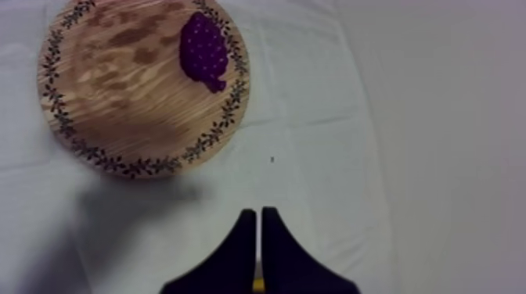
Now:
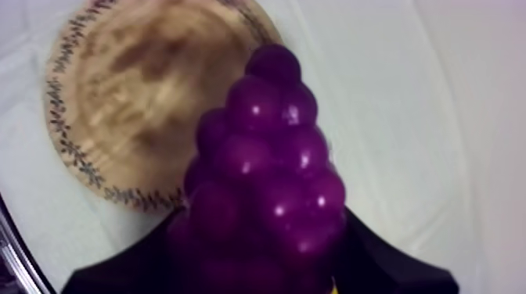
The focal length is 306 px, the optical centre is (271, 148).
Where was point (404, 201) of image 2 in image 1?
[328, 222]
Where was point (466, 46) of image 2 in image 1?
[395, 103]
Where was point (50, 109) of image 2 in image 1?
[45, 54]
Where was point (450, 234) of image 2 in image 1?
[367, 264]
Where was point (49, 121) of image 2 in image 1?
[41, 64]
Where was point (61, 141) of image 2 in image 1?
[46, 86]
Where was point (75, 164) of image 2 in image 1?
[52, 110]
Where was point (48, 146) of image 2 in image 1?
[32, 86]
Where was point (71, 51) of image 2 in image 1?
[82, 15]
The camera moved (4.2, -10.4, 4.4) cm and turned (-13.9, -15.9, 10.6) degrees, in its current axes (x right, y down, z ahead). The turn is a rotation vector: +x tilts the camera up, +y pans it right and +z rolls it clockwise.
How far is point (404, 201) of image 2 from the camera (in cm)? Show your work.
Match in image 1: (328, 222)
Lens distortion: too large to triangulate
Depth ≈ 42.2 cm
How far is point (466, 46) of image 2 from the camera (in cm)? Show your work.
Match in image 1: (395, 103)
Lens distortion: too large to triangulate
Depth ≈ 38.1 cm
